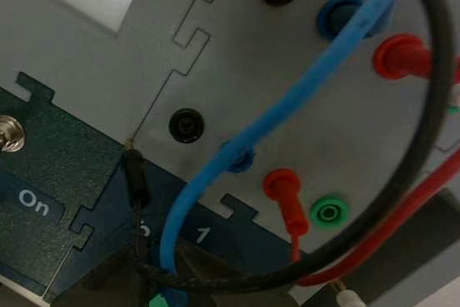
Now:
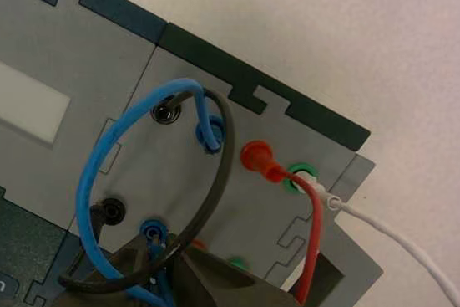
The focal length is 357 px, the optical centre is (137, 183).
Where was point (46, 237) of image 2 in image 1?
[100, 155]
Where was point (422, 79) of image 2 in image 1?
out of view
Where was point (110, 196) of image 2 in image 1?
[187, 105]
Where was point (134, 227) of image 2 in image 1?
[212, 147]
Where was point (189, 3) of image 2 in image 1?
out of view
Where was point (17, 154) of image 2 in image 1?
[71, 44]
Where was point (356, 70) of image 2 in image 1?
out of view
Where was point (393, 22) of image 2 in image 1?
out of view
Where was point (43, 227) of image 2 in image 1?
[98, 142]
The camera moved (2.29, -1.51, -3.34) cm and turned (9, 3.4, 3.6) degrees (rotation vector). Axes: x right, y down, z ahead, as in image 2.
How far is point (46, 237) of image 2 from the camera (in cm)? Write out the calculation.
Same point in image 1: (100, 155)
Lens distortion: small
Without the rotation = (100, 155) rotated by (-9, -3.4, -3.6) degrees = (78, 214)
Parallax in x = 78 - 46 = 32 px
Pixels from centre = 78 - 137 = -59 px
Depth = (focal length * move right - pixels from centre * move ahead) / parallax = (357 * 2.29 - (-59) * (-3.34)) / 32 = (817.53 - 197.06) / 32 = 620.47 / 32 = 19.4 cm
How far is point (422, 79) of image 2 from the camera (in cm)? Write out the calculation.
Same point in image 1: out of view, so can't triangulate
Depth ≈ 22.0 cm
